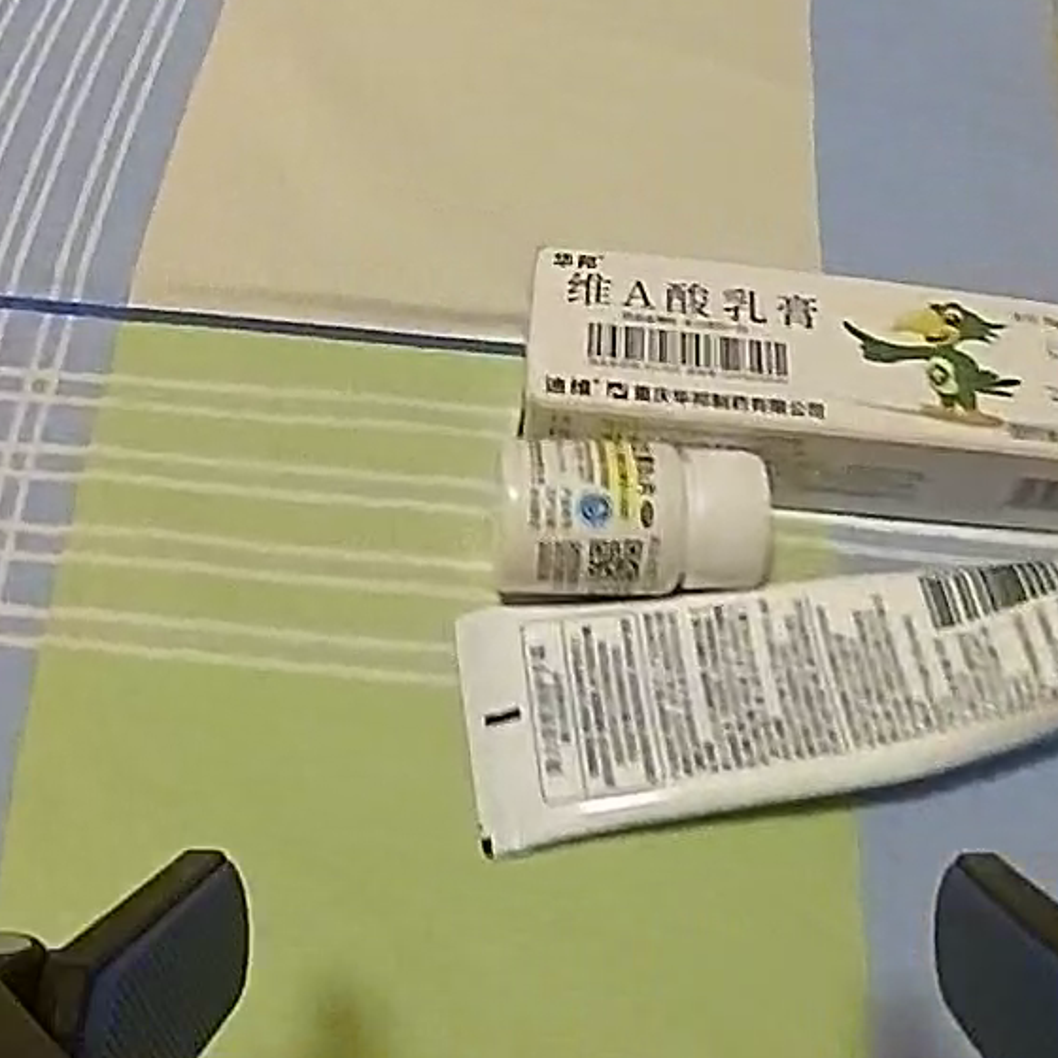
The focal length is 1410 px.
In physical terms, which is narrower: the small white pill bottle or the white ointment carton near (841, 378)?
a. the small white pill bottle b. the white ointment carton

a. the small white pill bottle

Is the white ointment carton near (841, 378) found to the left or right of the small white pill bottle in this wrist-cam image?
a. left b. right

b. right

To end up at the white tube, should the small white pill bottle be nudged left or right?
a. right b. left

a. right

Hey, in this wrist-cam shot, is the white ointment carton near (841, 378) down or up from the white tube?
a. down b. up

b. up

Which way does the small white pill bottle have to go in the picture to reach the white tube? Up or down?
a. down b. up

a. down

